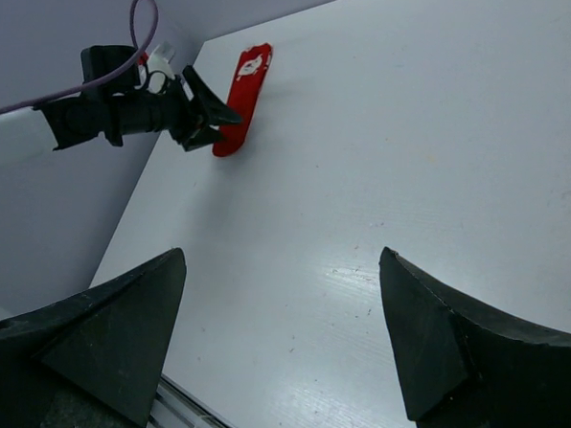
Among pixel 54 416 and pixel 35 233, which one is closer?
pixel 54 416

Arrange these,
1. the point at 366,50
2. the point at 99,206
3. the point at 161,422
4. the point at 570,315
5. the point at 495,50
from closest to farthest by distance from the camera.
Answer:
the point at 570,315, the point at 495,50, the point at 161,422, the point at 366,50, the point at 99,206

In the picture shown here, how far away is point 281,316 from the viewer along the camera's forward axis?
1.577ft

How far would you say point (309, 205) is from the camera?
1.717 feet

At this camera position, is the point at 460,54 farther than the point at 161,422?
No

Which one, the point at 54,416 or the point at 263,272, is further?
the point at 263,272

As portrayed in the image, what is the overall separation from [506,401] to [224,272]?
1.756 ft

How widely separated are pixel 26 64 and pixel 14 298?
457 millimetres

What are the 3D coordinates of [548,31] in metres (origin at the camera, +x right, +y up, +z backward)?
(0.294, 0.205, -0.409)

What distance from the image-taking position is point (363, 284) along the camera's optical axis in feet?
1.403

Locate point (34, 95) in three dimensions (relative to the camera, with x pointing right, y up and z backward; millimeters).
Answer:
(-492, 233, -741)

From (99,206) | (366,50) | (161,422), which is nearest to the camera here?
(161,422)

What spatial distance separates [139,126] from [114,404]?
1.673 feet

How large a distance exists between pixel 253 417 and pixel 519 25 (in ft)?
1.851

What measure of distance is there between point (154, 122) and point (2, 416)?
21.36 inches

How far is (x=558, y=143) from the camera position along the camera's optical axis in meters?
0.359

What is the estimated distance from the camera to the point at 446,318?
82 millimetres

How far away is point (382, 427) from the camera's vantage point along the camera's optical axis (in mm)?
358

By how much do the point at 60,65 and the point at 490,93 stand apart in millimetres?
792

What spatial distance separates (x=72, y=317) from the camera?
8.1 centimetres

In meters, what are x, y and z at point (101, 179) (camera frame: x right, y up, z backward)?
(-0.414, 0.077, -0.849)

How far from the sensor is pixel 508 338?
65 mm

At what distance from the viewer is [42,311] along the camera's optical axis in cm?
8.7
